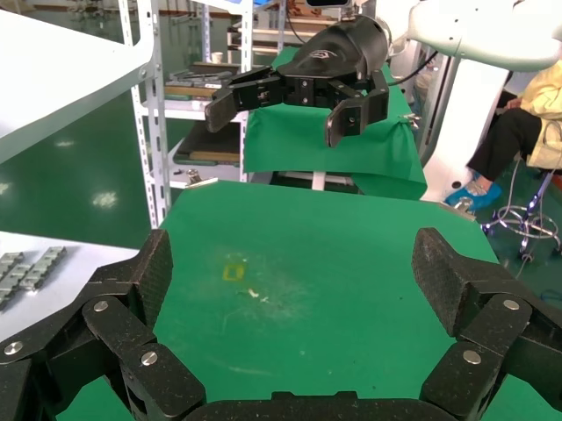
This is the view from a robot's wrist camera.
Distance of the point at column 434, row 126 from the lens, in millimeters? 2026 millimeters
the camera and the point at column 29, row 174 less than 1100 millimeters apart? no
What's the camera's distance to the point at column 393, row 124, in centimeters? 140.6 centimeters
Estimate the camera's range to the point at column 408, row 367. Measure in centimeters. 49.7 centimeters
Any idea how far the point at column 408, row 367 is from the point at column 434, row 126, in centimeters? 177.4 centimeters
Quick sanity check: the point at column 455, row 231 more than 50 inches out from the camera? no
